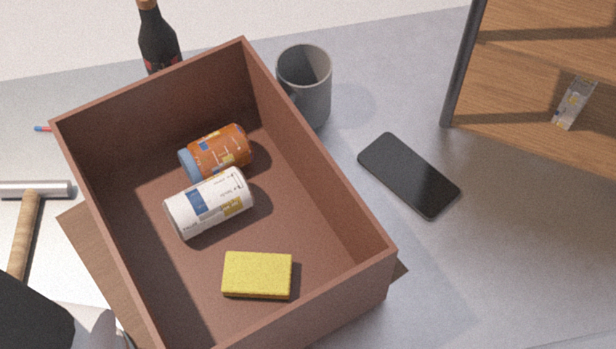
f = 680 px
the mug seen at (306, 72) vs the can seen at (208, 203) nearer:
can
the box seen at (574, 101) camera depth (meters):
1.044
line length pixel (381, 179) to the can seen at (208, 203) (meters):
0.271
